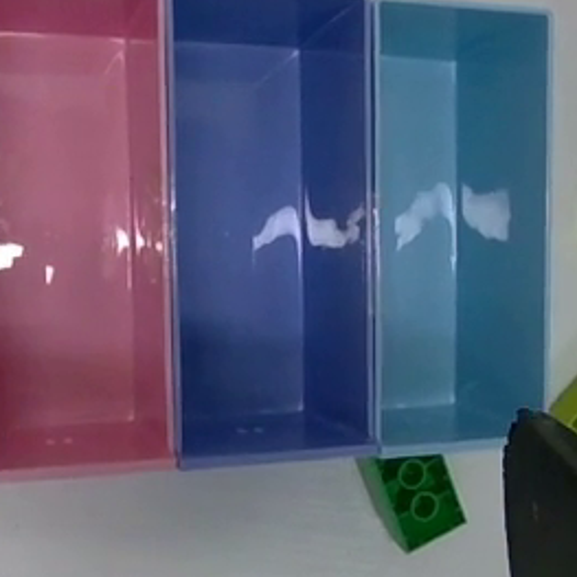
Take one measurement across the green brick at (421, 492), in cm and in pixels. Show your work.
Real size ~ 3.5 cm
Opposite edges: (377, 509), (451, 482)
Size in pixels = sqrt((451 - 377)**2 + (509 - 482)**2) = 79 px
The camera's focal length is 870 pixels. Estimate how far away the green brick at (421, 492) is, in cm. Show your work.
Depth = focal length * real size / size in pixels = 870 * 3.5 / 79 = 38.5 cm
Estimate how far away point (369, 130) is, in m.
0.310
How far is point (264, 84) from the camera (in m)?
0.369
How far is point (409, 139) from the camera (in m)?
0.386
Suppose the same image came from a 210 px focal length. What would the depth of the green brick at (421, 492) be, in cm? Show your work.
Depth = focal length * real size / size in pixels = 210 * 3.5 / 79 = 9.3 cm
